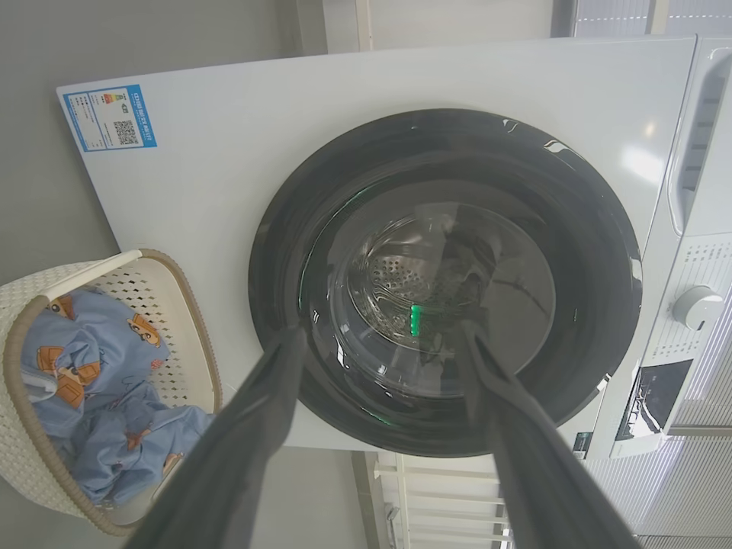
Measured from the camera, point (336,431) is 628 millimetres away.
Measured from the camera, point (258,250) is 441 millimetres away.
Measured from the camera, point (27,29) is 412 millimetres away.
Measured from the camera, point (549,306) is 453 millimetres away.
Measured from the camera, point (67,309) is 432 millimetres away.
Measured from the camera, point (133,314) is 488 millimetres away.
